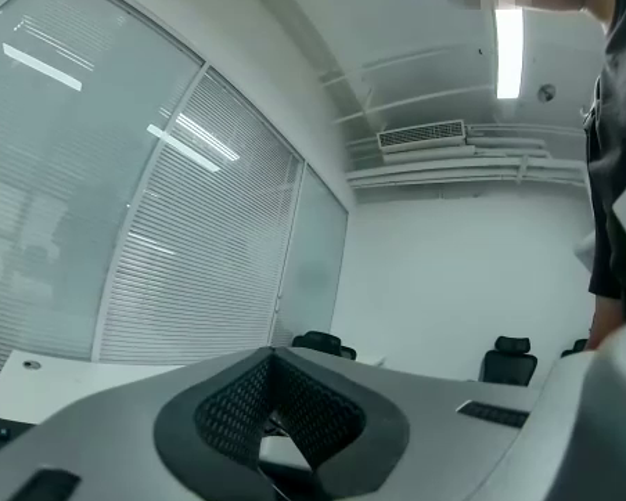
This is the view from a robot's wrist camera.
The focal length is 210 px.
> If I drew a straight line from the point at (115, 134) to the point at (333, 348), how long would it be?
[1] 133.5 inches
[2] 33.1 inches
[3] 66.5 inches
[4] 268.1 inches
3
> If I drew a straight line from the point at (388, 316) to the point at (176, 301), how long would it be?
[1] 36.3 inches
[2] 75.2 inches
2
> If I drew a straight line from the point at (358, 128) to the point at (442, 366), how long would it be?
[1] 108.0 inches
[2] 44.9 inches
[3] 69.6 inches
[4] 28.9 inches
1
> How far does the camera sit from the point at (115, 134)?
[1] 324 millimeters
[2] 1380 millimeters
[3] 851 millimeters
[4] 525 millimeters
4
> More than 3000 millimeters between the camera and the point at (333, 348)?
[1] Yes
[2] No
2
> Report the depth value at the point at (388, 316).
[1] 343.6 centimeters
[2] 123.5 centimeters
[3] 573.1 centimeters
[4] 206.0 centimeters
4
